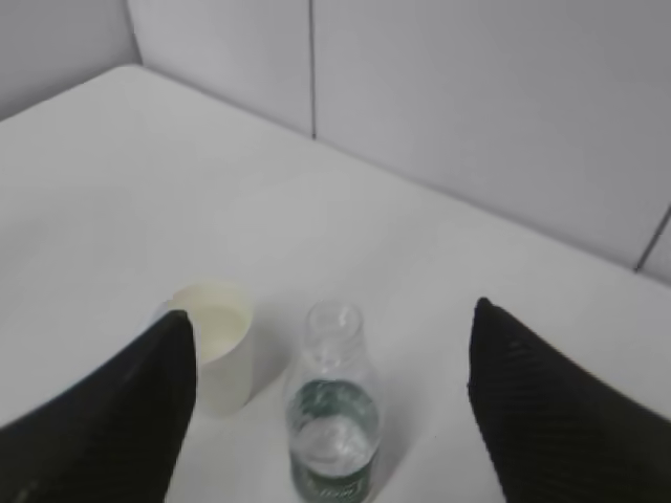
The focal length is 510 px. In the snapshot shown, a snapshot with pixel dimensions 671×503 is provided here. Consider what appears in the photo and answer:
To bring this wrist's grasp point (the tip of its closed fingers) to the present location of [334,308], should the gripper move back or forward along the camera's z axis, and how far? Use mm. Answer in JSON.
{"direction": "forward", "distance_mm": 142}

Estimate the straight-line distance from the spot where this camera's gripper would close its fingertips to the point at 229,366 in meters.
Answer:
0.255

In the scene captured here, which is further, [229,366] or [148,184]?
[148,184]

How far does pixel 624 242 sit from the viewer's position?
506 mm

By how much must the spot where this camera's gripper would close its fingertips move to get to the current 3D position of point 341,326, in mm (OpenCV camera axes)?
(3, 21, 134)

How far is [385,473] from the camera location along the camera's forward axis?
371mm

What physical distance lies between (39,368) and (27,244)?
17.7 cm

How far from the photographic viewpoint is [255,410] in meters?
0.411

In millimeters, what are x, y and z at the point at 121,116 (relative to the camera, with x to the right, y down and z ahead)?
(-321, -171, 768)

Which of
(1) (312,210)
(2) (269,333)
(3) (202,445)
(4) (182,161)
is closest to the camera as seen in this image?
(3) (202,445)

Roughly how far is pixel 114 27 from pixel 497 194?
68.0cm

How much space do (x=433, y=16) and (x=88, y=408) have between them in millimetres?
502

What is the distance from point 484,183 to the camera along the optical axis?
570mm

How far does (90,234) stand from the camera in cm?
57.5

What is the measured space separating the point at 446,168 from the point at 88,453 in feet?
1.823

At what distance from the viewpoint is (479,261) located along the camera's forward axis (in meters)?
0.520

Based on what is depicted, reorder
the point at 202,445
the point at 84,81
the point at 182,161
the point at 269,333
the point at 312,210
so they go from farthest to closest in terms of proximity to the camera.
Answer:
1. the point at 84,81
2. the point at 182,161
3. the point at 312,210
4. the point at 269,333
5. the point at 202,445

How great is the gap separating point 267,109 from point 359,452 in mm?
551

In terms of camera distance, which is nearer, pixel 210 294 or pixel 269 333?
pixel 210 294

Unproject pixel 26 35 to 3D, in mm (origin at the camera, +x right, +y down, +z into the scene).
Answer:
(-454, -288, 757)

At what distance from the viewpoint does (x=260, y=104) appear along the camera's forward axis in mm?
745

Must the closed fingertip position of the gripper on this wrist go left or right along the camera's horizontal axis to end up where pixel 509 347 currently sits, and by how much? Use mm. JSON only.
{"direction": "right", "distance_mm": 33}

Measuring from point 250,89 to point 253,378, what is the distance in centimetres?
45.5

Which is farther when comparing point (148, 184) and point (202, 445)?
point (148, 184)

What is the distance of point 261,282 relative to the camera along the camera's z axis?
1.676 feet

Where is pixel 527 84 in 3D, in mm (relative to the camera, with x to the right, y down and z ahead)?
(176, -137, 480)

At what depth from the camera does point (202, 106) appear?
0.783 metres
